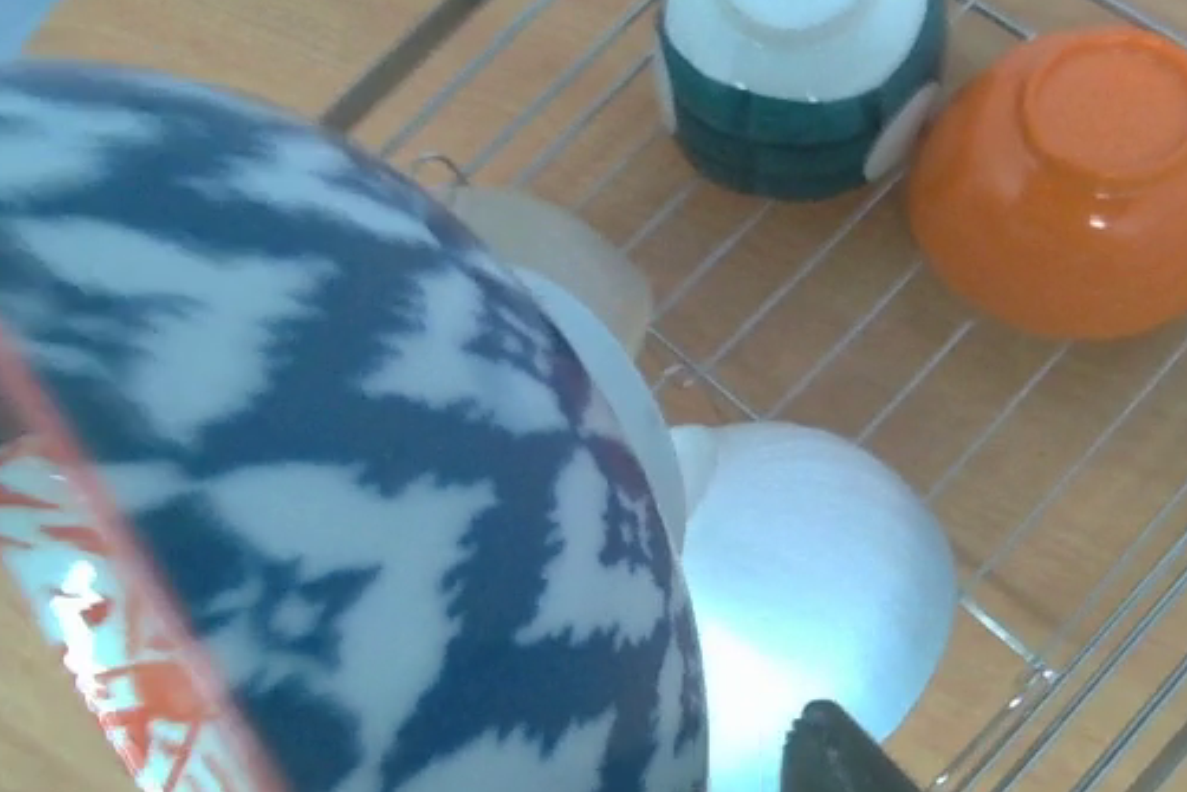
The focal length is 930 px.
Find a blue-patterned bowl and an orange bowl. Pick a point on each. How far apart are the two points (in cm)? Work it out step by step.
Blue-patterned bowl: pixel (292, 398), depth ~ 4.8 cm
Orange bowl: pixel (1084, 180), depth ~ 28.9 cm
Difference across the image ~ 17.3 cm
Depth difference = 28.9 - 4.8 = 24.1 cm
Straight-line distance = sqrt(difference across the image**2 + depth difference**2) = sqrt(17.3**2 + 24.1**2) = 29.7 cm
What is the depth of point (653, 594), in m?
0.071
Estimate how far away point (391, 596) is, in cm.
4.7
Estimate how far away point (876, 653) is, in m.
0.222
